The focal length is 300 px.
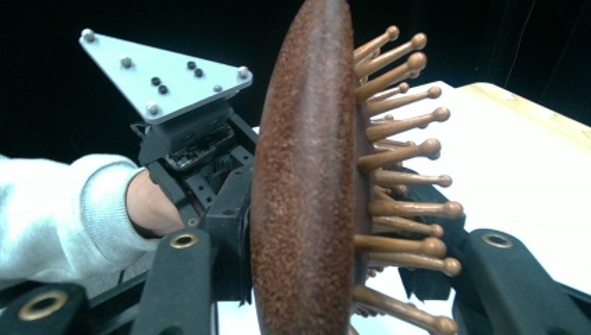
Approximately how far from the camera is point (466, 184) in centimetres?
34.2

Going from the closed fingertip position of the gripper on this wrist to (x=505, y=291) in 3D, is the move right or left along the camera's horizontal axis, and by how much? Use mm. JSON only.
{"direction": "right", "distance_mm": 29}

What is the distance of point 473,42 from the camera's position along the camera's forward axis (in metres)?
1.212

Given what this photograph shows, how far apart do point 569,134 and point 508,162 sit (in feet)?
0.454

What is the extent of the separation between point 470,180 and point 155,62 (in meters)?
0.340

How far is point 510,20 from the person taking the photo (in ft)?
3.708

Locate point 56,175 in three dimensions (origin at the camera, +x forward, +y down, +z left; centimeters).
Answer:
(27.6, 0.7, 21.9)

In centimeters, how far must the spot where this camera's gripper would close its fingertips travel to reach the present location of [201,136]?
11.2

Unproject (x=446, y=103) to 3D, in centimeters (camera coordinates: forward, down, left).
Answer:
(48.1, -10.1, -24.2)

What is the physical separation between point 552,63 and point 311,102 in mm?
1530

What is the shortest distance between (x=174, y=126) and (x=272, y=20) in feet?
2.469

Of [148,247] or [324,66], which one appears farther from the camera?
[148,247]

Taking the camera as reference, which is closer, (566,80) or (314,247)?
(314,247)

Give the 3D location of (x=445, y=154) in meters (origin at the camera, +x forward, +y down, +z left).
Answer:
(0.388, -0.017, -0.193)

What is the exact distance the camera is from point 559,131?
0.422 metres

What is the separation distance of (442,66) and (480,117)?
0.942 metres

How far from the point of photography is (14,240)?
255 mm

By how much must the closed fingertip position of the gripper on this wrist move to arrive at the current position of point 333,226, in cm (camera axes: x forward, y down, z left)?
(-5.9, 0.4, 0.2)

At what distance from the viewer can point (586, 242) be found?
0.889 feet

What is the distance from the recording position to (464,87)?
55.8cm

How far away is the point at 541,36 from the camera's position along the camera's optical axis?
112.5 centimetres

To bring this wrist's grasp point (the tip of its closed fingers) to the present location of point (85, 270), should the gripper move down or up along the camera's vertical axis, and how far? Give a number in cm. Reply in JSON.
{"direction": "down", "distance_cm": 8.4}

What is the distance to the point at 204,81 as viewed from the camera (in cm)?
16.4

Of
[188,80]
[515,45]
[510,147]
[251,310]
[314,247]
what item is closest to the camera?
[314,247]

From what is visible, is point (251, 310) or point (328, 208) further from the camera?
point (251, 310)

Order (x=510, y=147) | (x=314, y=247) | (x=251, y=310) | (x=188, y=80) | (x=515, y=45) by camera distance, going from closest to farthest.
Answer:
(x=314, y=247)
(x=188, y=80)
(x=251, y=310)
(x=510, y=147)
(x=515, y=45)

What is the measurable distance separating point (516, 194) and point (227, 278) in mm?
353
